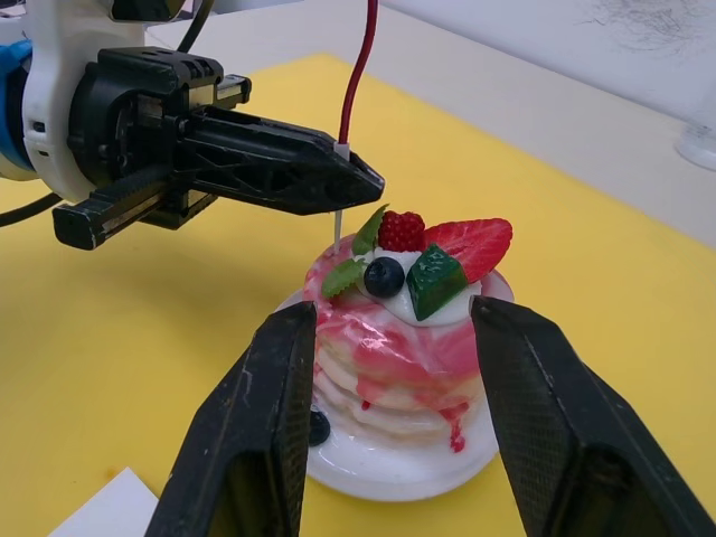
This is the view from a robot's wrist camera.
Report the depth value at the white plate at x=380, y=473.
Answer: Around 17.2 cm.
Which sits further from the lens, the surface at x=135, y=324 or the surface at x=407, y=476?
Answer: The surface at x=135, y=324 is further.
How far into the scene is the small round pink layered cake at x=405, y=314, counting from the camera?
Answer: Depth: 15.1 cm.
The surface at x=261, y=461 — depth?
Answer: That's 5.8 cm.
